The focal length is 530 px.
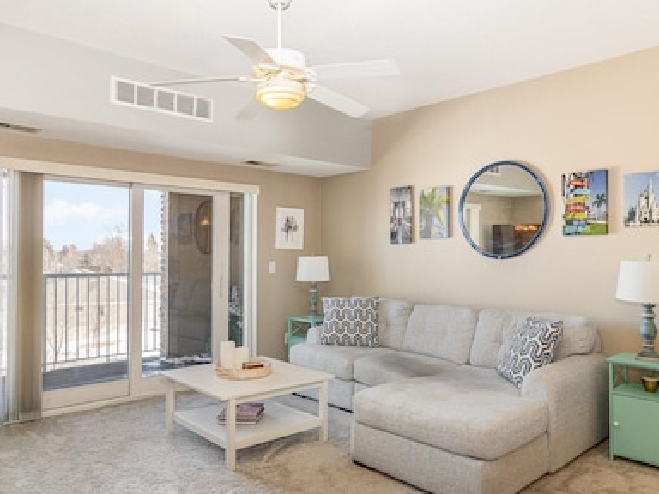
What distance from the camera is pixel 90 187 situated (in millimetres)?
4345

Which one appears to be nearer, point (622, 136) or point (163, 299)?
point (622, 136)

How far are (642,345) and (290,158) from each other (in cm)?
311

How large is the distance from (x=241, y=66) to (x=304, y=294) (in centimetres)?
271

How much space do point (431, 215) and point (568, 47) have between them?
5.96 feet

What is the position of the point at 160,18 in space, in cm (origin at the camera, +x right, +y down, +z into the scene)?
(-100, -135, 308)

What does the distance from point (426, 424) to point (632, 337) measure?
1807 mm

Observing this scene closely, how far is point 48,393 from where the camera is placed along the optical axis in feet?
13.5

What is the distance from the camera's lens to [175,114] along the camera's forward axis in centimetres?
391

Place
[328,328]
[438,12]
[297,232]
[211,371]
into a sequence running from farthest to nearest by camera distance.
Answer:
[297,232]
[328,328]
[211,371]
[438,12]

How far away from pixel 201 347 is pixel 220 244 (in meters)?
1.03

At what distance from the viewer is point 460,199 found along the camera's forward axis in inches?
182

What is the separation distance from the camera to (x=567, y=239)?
4.00m

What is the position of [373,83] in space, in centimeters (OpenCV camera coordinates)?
(35, -132, 424)

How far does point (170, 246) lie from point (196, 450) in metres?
2.07

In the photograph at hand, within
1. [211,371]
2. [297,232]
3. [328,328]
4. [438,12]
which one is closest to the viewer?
[438,12]

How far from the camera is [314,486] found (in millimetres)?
2877

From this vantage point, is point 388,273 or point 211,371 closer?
point 211,371

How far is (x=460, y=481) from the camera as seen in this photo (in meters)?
2.63

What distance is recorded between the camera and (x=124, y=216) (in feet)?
14.9

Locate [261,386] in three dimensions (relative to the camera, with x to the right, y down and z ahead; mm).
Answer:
(-426, 872, 3262)

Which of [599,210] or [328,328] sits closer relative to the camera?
[599,210]

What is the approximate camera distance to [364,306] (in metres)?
4.70
